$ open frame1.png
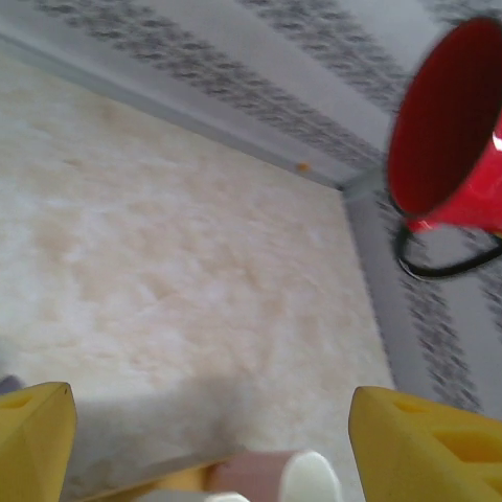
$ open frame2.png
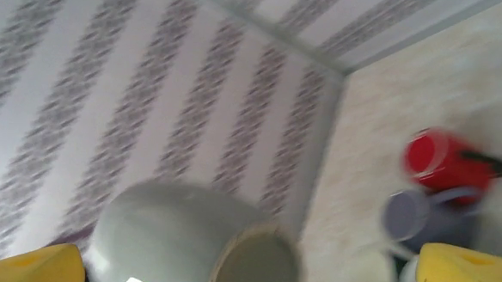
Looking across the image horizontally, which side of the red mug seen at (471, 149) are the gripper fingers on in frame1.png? Left
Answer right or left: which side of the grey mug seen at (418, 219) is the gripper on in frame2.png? Left
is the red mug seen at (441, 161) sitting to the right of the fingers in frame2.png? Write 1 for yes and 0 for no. 1
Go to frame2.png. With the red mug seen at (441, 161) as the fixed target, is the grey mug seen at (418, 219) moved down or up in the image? Up
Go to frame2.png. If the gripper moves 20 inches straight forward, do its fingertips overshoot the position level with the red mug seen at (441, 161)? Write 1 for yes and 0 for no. 1
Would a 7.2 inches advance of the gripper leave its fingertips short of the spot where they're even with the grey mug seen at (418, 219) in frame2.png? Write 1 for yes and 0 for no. 1
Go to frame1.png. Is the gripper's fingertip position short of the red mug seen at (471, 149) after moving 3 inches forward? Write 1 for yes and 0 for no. 1
